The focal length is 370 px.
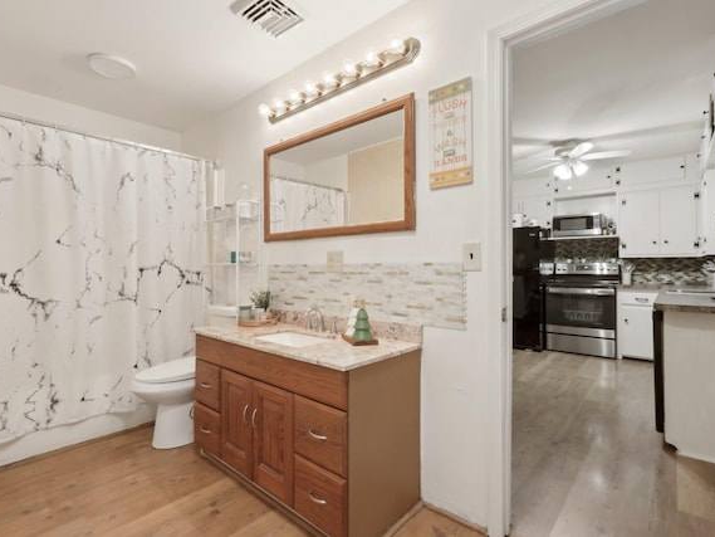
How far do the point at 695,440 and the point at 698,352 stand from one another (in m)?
0.52

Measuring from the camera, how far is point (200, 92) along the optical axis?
8.80ft

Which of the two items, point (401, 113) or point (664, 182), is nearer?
point (401, 113)

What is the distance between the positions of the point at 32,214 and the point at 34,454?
1454mm

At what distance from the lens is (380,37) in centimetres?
194

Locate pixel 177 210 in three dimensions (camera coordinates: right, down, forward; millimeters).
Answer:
(-1397, -447, 2818)

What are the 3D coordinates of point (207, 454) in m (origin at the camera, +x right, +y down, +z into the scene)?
(-0.88, 1.09, 2.14)

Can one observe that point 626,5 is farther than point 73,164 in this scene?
No

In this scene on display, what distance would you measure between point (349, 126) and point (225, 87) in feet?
3.88

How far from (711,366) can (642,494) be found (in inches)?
36.3

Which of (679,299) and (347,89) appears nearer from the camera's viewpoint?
(347,89)

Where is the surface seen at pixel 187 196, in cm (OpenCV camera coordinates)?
(-135, -57, 288)

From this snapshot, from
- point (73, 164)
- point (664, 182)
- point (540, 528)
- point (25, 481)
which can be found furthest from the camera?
point (664, 182)

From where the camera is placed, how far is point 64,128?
226 cm

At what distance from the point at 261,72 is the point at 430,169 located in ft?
4.77

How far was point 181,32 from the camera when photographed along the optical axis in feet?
6.60

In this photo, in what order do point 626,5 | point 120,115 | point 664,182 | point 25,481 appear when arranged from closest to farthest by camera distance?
point 626,5, point 25,481, point 120,115, point 664,182

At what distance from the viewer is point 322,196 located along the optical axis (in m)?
2.25

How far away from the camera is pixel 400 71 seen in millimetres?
1854

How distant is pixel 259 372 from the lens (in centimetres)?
177

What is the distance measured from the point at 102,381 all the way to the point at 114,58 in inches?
81.6

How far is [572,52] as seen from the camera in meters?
2.26

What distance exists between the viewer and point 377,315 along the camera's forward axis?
1926 millimetres
